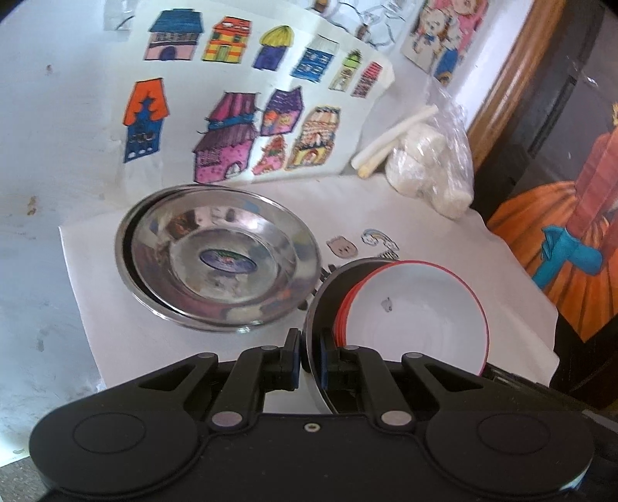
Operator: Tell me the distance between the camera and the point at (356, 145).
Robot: Roughly 18.2 inches.
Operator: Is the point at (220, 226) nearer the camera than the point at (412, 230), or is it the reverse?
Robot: The point at (220, 226).
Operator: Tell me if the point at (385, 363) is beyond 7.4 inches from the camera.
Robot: Nope.
